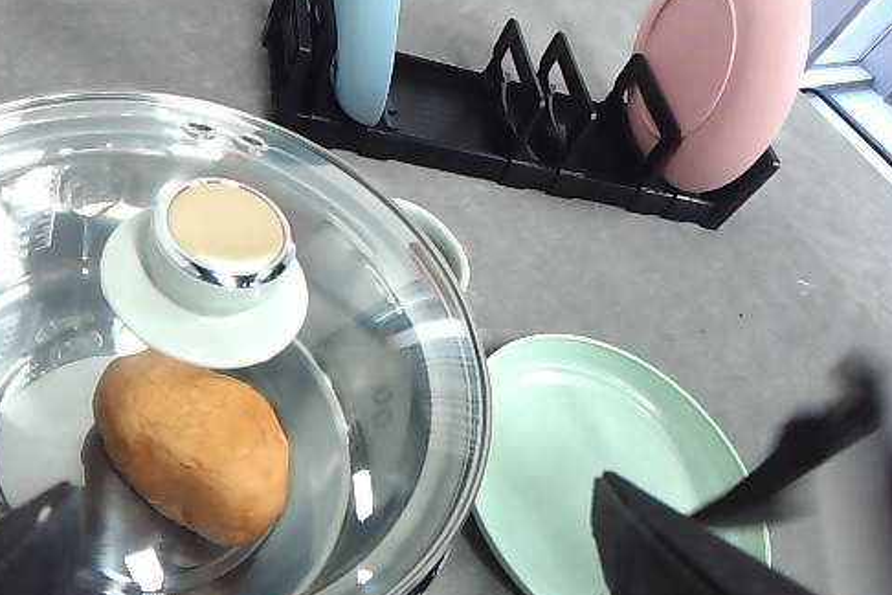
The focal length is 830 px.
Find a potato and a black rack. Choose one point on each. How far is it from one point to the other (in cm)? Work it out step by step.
Potato: pixel (193, 447), depth ≈ 32.6 cm
Black rack: pixel (474, 107), depth ≈ 71.0 cm
Offset across the image ≈ 27.7 cm
Depth offset = 71.0 − 32.6 = 38.4 cm
Distance = √(offset across the image² + depth offset²) = √(27.7² + 38.4²) = 47.3 cm
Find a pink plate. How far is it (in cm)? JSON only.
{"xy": [713, 52], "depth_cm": 62.5}
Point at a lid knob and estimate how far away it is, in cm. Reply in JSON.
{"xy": [221, 235], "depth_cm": 26.7}
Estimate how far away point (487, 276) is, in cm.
60.1
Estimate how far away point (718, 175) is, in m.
0.664
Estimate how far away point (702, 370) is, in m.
0.621
